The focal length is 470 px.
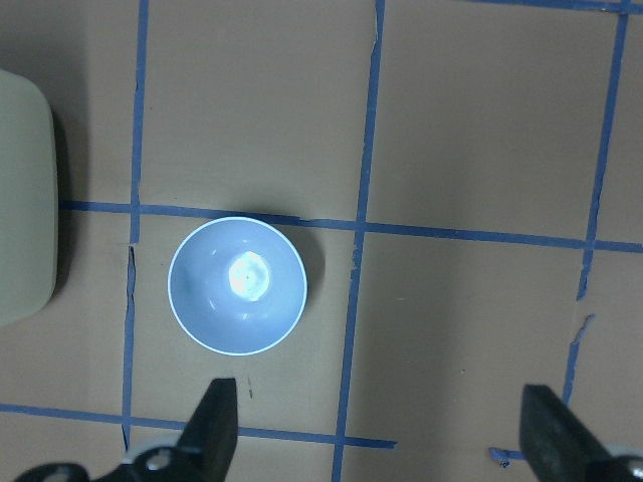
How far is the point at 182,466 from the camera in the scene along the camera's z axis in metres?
0.104

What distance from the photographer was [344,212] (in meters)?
0.493

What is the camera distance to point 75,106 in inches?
19.32

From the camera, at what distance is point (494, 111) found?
1.560 ft

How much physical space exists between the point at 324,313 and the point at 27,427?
0.367 m

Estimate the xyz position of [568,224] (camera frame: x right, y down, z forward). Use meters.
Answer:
(0.254, -0.019, 0.485)

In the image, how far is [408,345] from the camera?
19.90 inches

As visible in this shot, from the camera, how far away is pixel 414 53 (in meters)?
0.472

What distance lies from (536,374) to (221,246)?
0.363 m

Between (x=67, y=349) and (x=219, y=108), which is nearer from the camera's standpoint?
(x=219, y=108)

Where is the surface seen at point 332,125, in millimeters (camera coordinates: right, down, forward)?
(8, -122, 483)

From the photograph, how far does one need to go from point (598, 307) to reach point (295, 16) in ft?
1.435

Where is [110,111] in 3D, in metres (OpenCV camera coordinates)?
(-0.225, -0.138, 0.490)

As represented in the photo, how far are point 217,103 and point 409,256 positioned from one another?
257mm

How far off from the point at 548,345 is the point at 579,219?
0.138 metres

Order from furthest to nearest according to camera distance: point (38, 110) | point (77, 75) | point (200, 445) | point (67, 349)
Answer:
point (67, 349)
point (77, 75)
point (38, 110)
point (200, 445)

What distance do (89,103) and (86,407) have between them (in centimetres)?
33.5

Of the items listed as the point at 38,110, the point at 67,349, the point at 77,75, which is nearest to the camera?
the point at 38,110

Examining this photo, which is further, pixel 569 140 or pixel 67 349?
pixel 67 349

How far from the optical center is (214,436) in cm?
12.3

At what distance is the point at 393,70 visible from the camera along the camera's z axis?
1.558ft

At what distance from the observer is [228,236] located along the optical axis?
0.472 meters

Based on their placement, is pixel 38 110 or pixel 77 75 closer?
pixel 38 110
